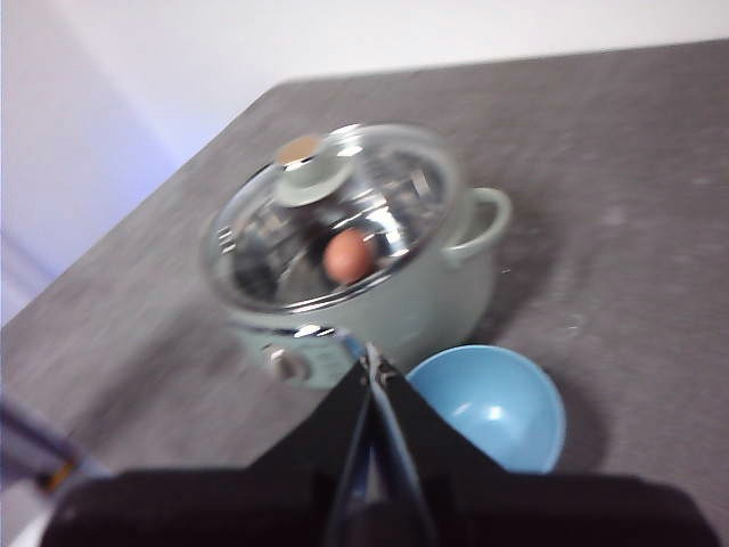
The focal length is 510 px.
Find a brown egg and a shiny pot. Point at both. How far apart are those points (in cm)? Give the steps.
Brown egg: pixel (347, 253), depth ~ 47.5 cm
Shiny pot: pixel (385, 182), depth ~ 51.0 cm
Offset in the image plane ~ 8.0 cm
Depth offset = 51.0 - 47.5 = 3.5 cm
Straight-line distance = sqrt(offset in the image plane**2 + depth offset**2) = sqrt(8.0**2 + 3.5**2) = 8.7 cm
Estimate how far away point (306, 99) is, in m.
0.995
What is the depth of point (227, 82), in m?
1.223
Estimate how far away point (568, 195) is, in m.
0.548
